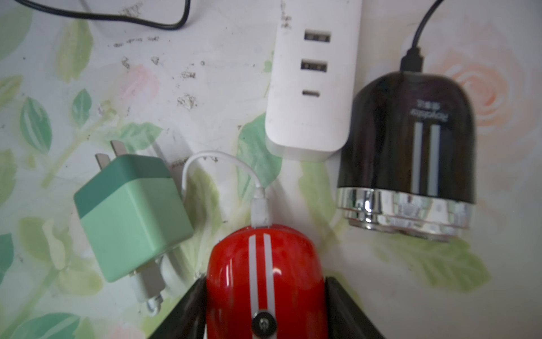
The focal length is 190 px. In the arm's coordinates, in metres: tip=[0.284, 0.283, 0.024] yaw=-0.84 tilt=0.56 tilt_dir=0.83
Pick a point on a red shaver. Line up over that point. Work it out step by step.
Red shaver: at (264, 255)
Spot straight below the gripper: (267, 286)
Offset right in the image ≈ 0.000 m
Offset up in the image ≈ 0.020 m
Image right, in the arm's axes = (cos(yaw), sin(yaw)) = (cos(-0.84), sin(-0.84)) = (0.667, -0.745)
Image up, in the arm's axes = (-sin(yaw), cos(yaw)) = (0.745, 0.667)
Move = offset right × image right + offset up × image up = 0.000 × (0.667, -0.745) + 0.020 × (0.745, 0.667) = (0.015, 0.013) m
New position = tip + move = (0.284, 0.283) + (0.015, 0.013) = (0.299, 0.296) m
Distance to move = √(0.015² + 0.013²) = 0.01985 m
Lined up before the move (within 0.02 m)? 0.01985 < 0.02, so yes
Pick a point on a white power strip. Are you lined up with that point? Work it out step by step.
White power strip: at (313, 117)
Spot straight below the gripper: (267, 286)
Offset right in the image ≈ 0.022 m
Offset up in the image ≈ 0.077 m
Image right, in the arm's axes = (cos(yaw), sin(yaw)) = (cos(-0.84), sin(-0.84)) = (0.667, -0.745)
Image up, in the arm's axes = (-sin(yaw), cos(yaw)) = (0.745, 0.667)
Move = offset right × image right + offset up × image up = 0.022 × (0.667, -0.745) + 0.077 × (0.745, 0.667) = (0.072, 0.035) m
New position = tip + move = (0.284, 0.283) + (0.072, 0.035) = (0.356, 0.318) m
Distance to move = √(0.072² + 0.035²) = 0.080 m
Lined up (within 0.02 m)? 0.080 ≥ 0.02, so no
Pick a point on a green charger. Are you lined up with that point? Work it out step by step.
Green charger: at (132, 217)
Spot straight below the gripper: (267, 286)
Offset right in the image ≈ -0.064 m
Offset up in the image ≈ 0.032 m
Image right, in the arm's axes = (cos(yaw), sin(yaw)) = (cos(-0.84), sin(-0.84)) = (0.667, -0.745)
Image up, in the arm's axes = (-sin(yaw), cos(yaw)) = (0.745, 0.667)
Move = offset right × image right + offset up × image up = -0.064 × (0.667, -0.745) + 0.032 × (0.745, 0.667) = (-0.019, 0.069) m
New position = tip + move = (0.284, 0.283) + (-0.019, 0.069) = (0.265, 0.352) m
Distance to move = √((-0.019)² + 0.069²) = 0.072 m
Lined up (within 0.02 m)? 0.072 ≥ 0.02, so no
